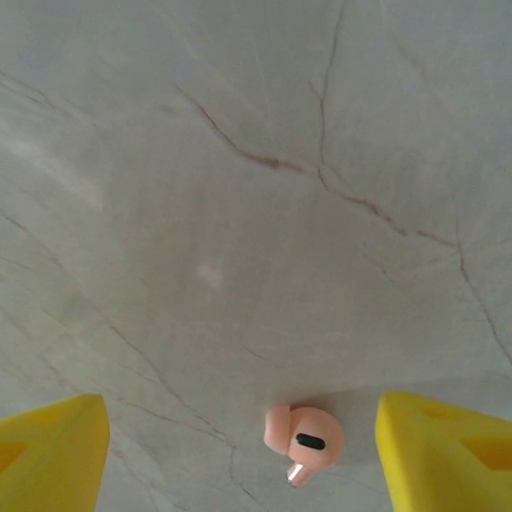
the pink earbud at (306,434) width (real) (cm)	1.8
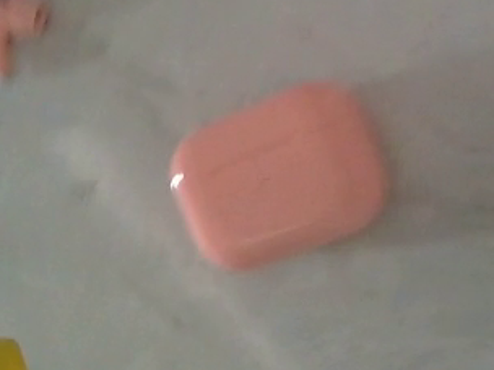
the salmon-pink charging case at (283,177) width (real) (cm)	5.9
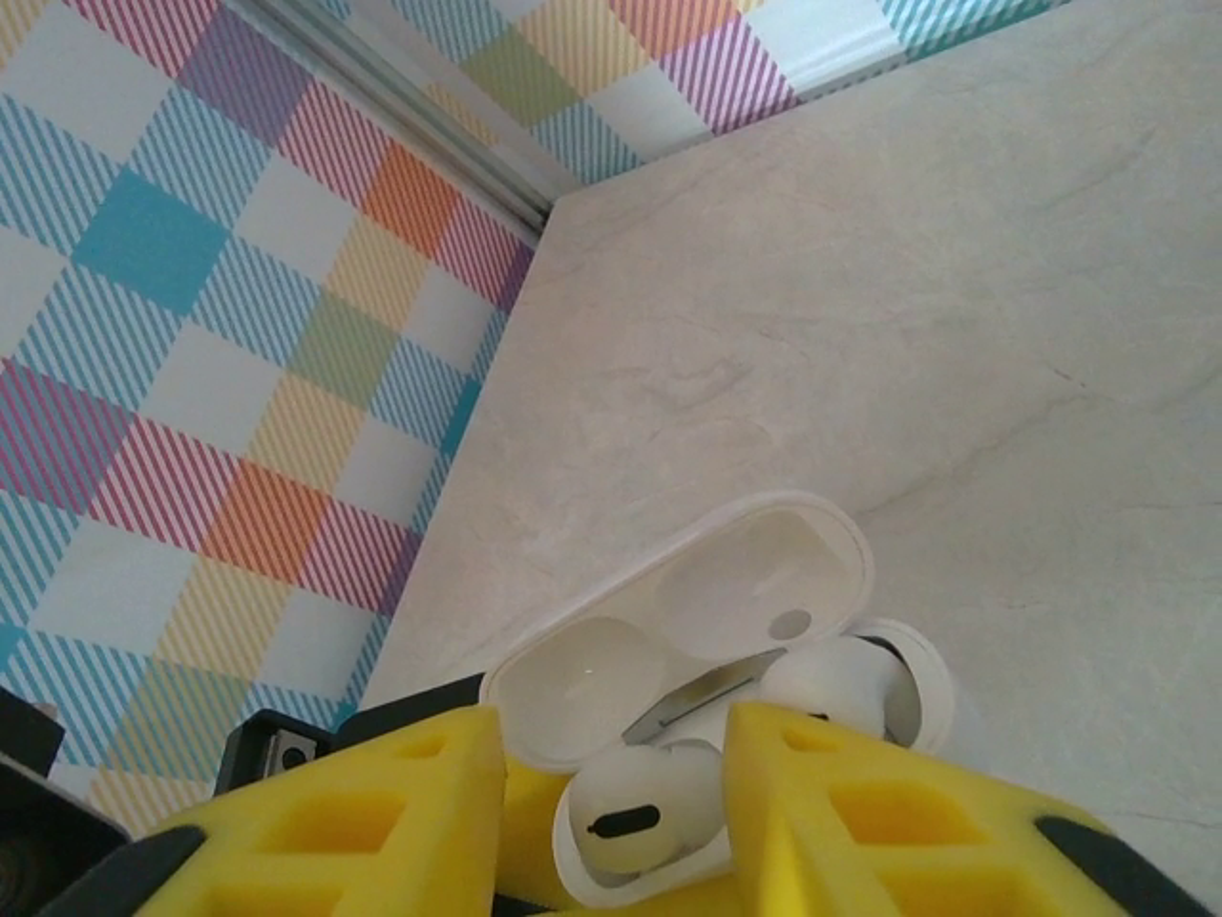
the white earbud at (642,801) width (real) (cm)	2.0
